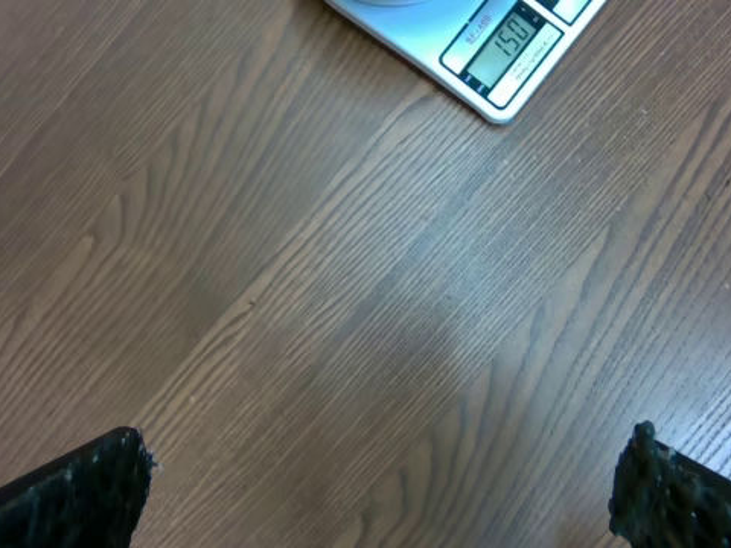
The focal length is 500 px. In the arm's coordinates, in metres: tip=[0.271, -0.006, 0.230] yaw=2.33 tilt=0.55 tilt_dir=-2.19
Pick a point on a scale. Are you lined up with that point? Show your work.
Scale: pixel (491, 44)
Where the gripper would land: (425, 355)
Gap right in the picture ≈ 0.044 m
Gap up in the picture ≈ 0.208 m
Picture right, in the arm's axes = (cos(yaw), sin(yaw)) = (cos(2.33), sin(2.33)) = (-0.688, 0.725)
Picture up, in the arm's axes = (-sin(yaw), cos(yaw)) = (-0.725, -0.688)
Move = gap right * picture right + gap up * picture up = 0.044 * (-0.688, 0.725) + 0.208 * (-0.725, -0.688) = (-0.181, -0.111) m
New position = tip + move = (0.271, -0.006) + (-0.181, -0.111) = (0.090, -0.117) m
Distance to move = sqrt((-0.181)^2 + (-0.111)^2) = 0.212 m
Lined up (within 0.02 m)? 0.212 >= 0.02, so no
